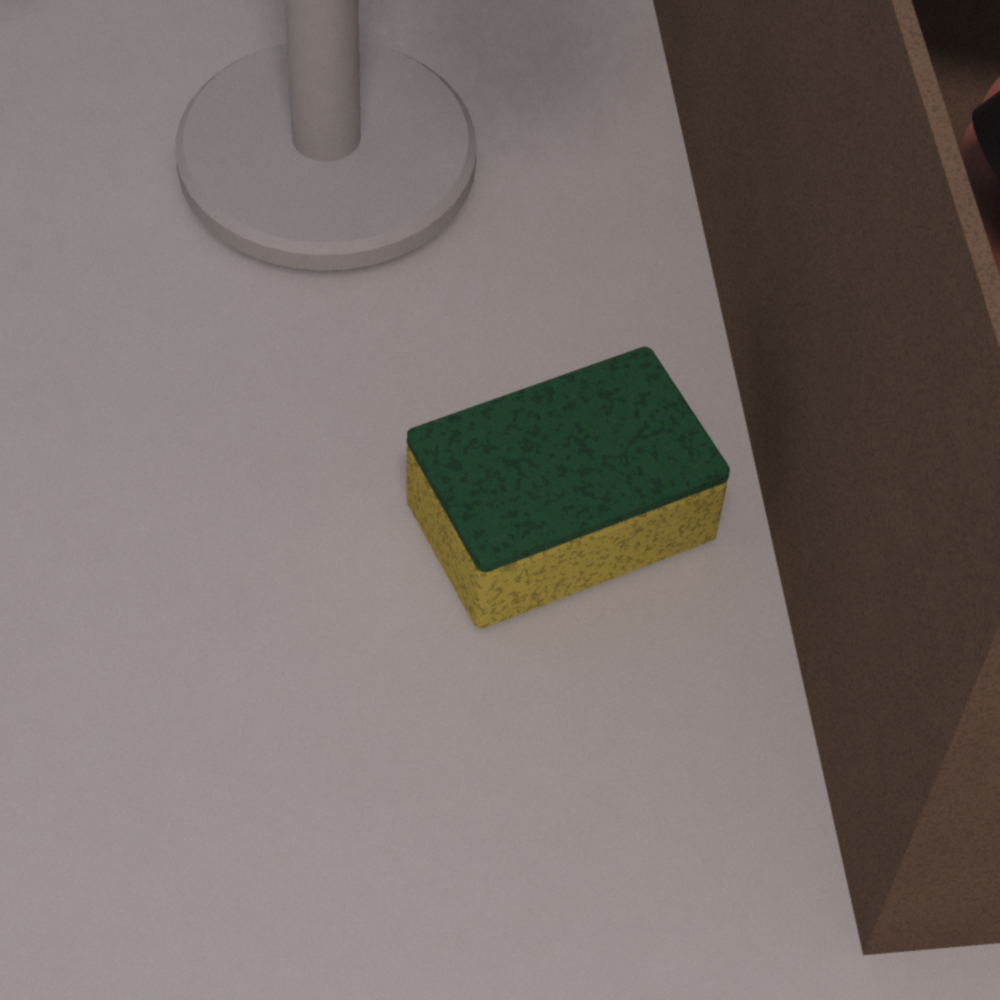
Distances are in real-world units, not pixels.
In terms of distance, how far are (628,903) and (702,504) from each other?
128 millimetres

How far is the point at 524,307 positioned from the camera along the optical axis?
763 millimetres

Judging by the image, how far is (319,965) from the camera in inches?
24.36

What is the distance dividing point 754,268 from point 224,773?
0.232m

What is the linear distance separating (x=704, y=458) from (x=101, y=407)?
20.2 cm

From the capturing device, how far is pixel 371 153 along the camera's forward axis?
784 millimetres

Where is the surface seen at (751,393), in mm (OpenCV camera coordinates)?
(83, -35, 725)

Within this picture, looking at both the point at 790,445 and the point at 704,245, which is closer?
the point at 790,445

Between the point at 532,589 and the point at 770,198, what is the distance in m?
0.141

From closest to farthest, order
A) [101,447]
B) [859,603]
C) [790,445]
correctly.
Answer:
[859,603]
[790,445]
[101,447]

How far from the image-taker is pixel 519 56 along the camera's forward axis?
0.835 meters

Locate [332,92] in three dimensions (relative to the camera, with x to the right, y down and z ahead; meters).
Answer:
(-0.057, -0.139, 0.754)

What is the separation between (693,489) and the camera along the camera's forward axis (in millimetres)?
675

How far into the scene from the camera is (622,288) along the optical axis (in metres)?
0.770

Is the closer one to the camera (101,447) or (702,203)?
(101,447)

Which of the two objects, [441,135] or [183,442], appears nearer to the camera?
[183,442]

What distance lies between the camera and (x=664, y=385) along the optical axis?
69.6 cm

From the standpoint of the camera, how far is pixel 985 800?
0.555 meters

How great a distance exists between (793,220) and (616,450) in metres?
0.089

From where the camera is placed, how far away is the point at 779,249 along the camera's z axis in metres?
0.671

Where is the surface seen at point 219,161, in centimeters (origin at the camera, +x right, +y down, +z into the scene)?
(-9.9, -11.9, 77.8)

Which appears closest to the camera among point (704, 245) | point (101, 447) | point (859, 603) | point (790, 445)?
point (859, 603)

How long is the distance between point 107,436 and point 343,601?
10.1 cm
